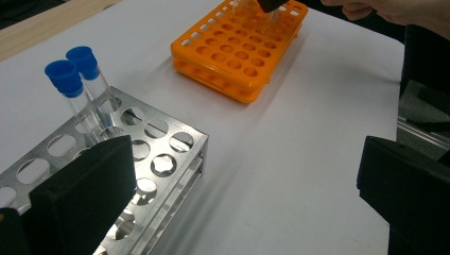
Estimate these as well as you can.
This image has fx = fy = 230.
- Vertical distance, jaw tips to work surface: 137 mm
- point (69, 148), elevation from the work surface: 71 mm
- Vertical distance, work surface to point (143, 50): 0 mm
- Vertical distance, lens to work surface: 233 mm
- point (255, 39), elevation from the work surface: 43 mm
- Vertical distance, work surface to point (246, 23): 47 mm
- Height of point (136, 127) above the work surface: 75 mm
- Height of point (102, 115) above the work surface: 75 mm
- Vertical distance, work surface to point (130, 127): 75 mm
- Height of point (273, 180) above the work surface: 0 mm
